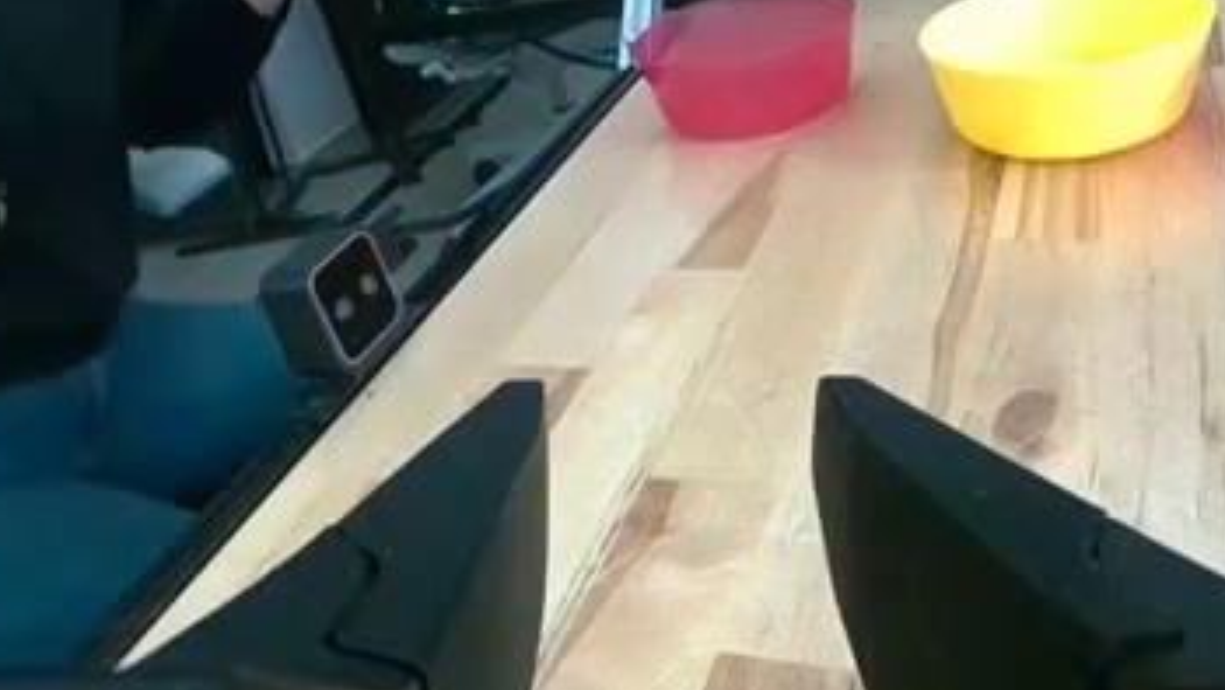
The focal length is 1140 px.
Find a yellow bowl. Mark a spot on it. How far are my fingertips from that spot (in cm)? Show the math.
Where the fingertips would meet: pixel (700, 426), depth: about 10.9 cm
Yellow bowl: pixel (1107, 85), depth: about 44.9 cm
Ahead = object depth - fingertip depth = 44.9 - 10.9 = 34.0 cm
Right of the fingertips: about 19.4 cm
Down from the fingertips: about -7.7 cm
Straight-line distance = sqrt(ahead^2 + right^2 + down^2) = sqrt(34.0^2 + 19.4^2 + (-7.7)^2) = 39.9 cm
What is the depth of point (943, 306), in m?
0.408
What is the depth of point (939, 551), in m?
0.077
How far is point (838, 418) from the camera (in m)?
0.098
